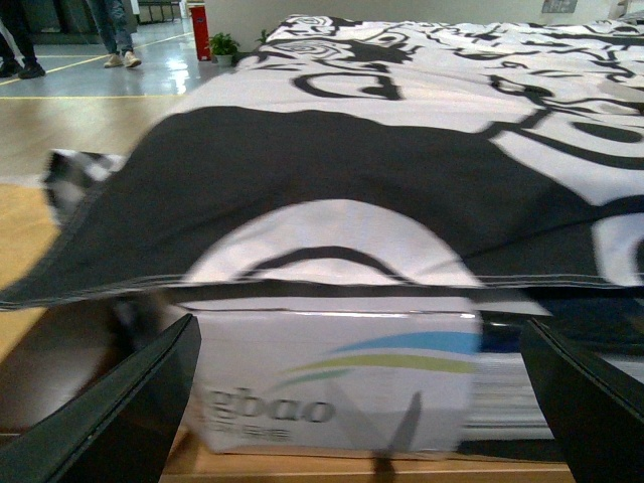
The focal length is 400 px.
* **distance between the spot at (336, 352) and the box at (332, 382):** 20mm
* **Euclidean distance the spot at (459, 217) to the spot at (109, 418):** 162mm
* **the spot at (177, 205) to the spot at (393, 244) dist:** 103mm
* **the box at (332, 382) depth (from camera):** 201mm
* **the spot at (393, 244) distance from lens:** 183mm
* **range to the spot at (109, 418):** 66mm
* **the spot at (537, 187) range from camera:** 194mm
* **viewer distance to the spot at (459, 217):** 186mm
